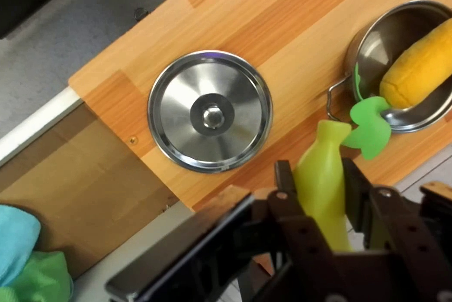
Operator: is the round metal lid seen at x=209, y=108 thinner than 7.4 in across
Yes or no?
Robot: Yes.
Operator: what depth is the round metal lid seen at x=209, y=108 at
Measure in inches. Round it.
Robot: 10 in.
